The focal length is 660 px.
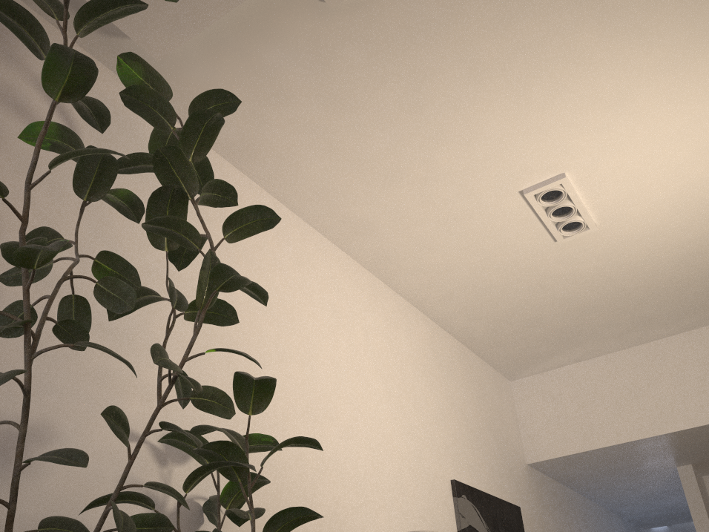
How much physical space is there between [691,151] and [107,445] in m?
3.34

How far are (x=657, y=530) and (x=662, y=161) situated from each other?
738 cm

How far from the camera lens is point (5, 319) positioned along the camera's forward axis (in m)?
1.61

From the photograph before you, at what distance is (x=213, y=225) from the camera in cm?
323

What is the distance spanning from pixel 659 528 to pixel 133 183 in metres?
9.17

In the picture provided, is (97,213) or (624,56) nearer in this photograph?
(97,213)

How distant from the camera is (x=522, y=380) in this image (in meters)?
6.30

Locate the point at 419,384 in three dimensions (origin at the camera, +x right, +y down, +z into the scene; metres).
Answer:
(0.46, 0.84, 4.58)

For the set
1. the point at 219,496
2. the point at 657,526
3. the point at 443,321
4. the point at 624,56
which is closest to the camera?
the point at 219,496

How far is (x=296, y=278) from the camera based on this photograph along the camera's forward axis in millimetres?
3704

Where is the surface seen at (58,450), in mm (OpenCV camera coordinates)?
(-612, 382, 1343)

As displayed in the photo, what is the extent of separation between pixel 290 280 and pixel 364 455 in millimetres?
1072

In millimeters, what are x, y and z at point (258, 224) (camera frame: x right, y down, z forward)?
(-307, -132, 2113)

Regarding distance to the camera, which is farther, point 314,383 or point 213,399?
point 314,383

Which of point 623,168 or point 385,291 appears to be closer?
point 623,168

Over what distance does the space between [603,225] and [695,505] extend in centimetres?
354

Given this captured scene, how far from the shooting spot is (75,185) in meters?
1.97

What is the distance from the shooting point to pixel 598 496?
23.7ft

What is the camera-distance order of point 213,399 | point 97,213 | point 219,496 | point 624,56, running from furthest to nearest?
point 624,56 → point 97,213 → point 219,496 → point 213,399

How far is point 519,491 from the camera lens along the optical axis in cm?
553

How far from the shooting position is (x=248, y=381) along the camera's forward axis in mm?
1994

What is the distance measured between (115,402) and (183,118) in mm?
1519

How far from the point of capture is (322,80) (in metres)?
3.13
